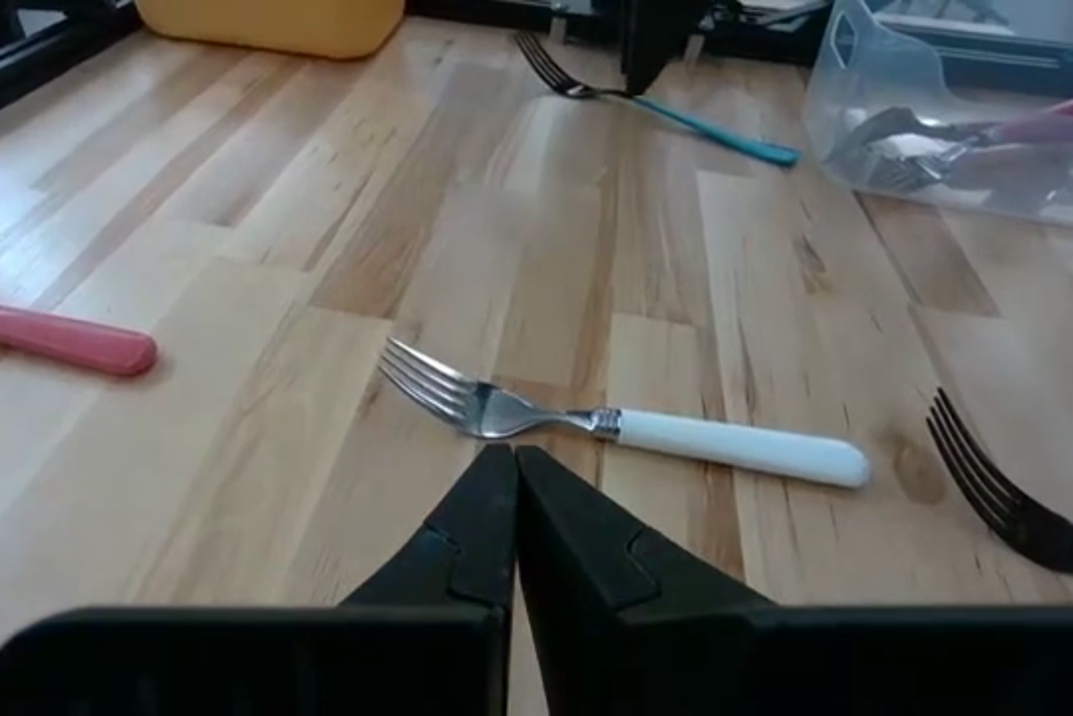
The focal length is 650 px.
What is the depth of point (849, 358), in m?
0.265
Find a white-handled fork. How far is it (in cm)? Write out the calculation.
Location: (469, 404)
Edge pixels: (387, 377), (862, 485)
Size in pixels = √((862 − 387)² + (485 − 377)²) = 487 px
Physical size ≈ 16.8 cm
Distance from the camera = focal length × physical size ÷ size in pixels = 650 × 16.8 ÷ 487 = 22.4 cm
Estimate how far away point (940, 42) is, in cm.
49.3
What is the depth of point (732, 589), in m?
0.061
